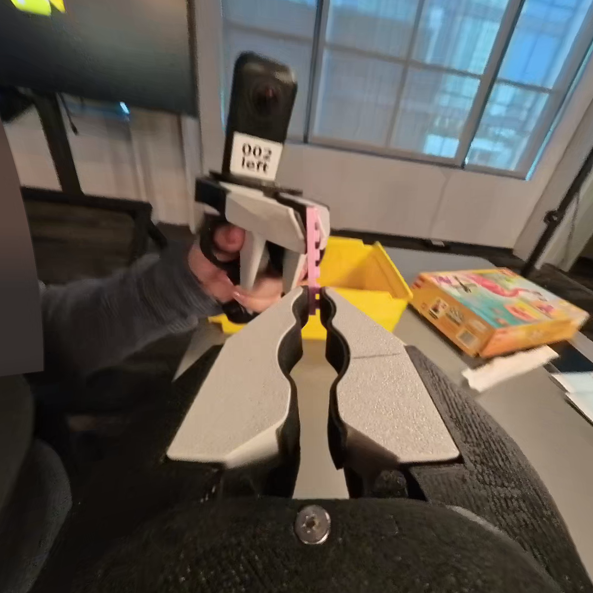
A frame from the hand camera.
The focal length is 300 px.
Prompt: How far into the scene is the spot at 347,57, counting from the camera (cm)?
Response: Roughly 254.2 cm.

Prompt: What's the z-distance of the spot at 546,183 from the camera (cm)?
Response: Roughly 294.3 cm.

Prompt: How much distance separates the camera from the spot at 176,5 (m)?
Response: Roughly 1.183 m.

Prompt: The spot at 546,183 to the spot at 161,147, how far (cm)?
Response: Roughly 359.9 cm.

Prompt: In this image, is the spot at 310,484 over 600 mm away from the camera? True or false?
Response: False.

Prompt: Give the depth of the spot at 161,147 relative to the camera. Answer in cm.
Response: Roughly 255.6 cm.

